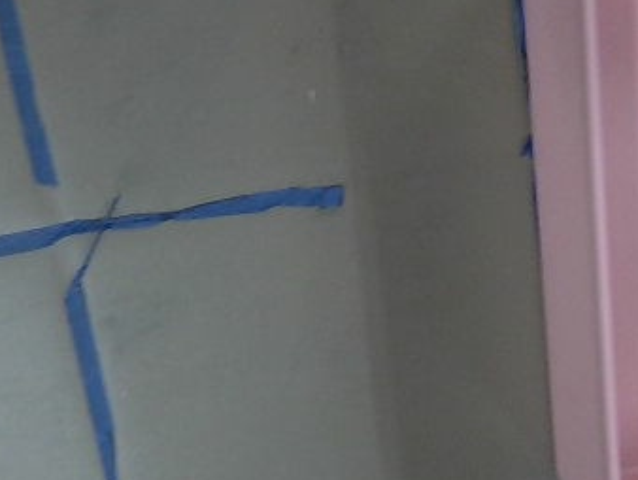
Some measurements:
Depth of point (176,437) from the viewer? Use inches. 17.9 inches
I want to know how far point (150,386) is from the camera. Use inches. 17.6 inches
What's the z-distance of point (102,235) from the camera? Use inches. 16.9 inches
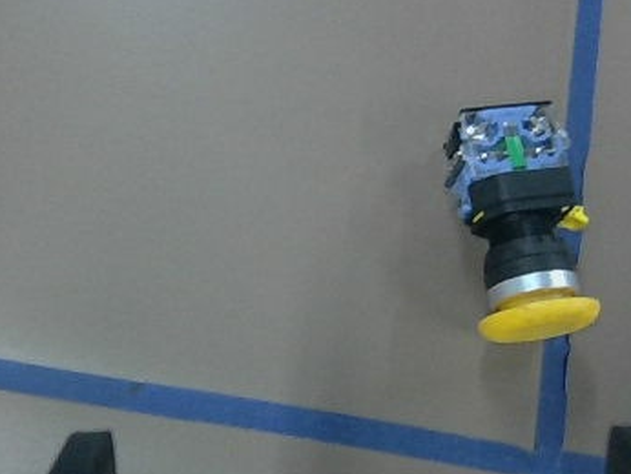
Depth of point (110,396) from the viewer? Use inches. 11.0 inches
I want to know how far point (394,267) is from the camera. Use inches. 11.8 inches
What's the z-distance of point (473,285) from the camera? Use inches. 11.8 inches
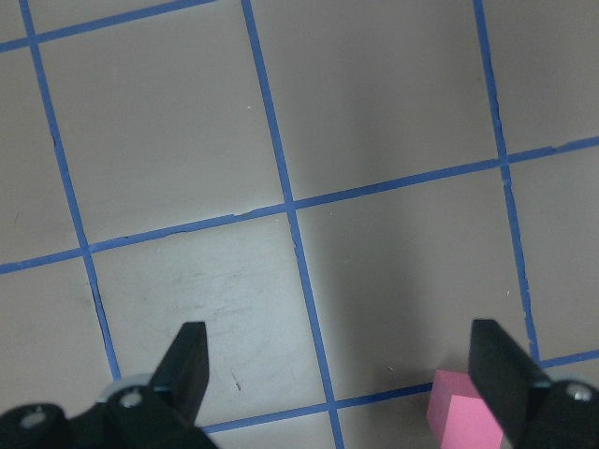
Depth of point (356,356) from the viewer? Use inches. 19.8 inches
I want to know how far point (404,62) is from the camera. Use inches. 18.5 inches
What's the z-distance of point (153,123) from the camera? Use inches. 19.0 inches
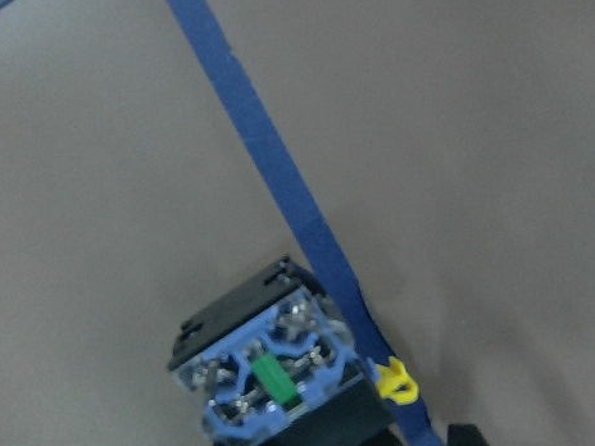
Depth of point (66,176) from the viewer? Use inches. 6.9 inches
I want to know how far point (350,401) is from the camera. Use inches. 5.5 inches
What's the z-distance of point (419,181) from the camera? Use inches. 6.6 inches
